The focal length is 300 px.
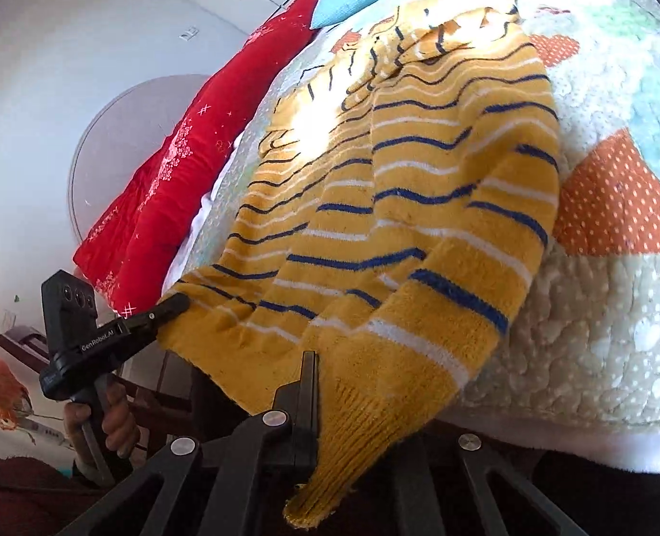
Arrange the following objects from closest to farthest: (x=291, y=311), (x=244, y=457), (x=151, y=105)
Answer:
(x=244, y=457) → (x=291, y=311) → (x=151, y=105)

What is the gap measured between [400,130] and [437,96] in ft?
0.131

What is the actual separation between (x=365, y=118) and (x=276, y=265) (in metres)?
0.158

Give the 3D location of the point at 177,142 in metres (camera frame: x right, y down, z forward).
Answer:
(-0.400, -0.341, 0.657)

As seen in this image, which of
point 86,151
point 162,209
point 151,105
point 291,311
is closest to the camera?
point 291,311

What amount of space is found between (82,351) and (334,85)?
400 mm

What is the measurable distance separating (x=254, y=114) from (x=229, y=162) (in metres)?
0.178

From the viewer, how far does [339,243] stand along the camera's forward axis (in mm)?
195

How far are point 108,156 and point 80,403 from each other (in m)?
1.567

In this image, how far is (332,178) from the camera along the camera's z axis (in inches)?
9.15

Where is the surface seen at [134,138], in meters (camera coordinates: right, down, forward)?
(-1.090, -0.752, 1.278)

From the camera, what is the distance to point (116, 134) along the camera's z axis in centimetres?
119.8

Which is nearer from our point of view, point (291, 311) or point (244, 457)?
point (244, 457)

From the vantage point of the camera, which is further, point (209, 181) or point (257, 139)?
point (209, 181)

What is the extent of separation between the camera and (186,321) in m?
0.236

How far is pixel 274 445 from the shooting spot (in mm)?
72

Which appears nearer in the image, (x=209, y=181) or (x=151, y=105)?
(x=209, y=181)

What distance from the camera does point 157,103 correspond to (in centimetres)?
137.4

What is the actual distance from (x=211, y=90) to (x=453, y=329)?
0.879 m

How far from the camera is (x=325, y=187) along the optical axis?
235mm

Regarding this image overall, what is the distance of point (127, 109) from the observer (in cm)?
124.0

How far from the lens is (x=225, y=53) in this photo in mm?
1757

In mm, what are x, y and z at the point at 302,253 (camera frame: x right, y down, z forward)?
(-20, -10, 218)
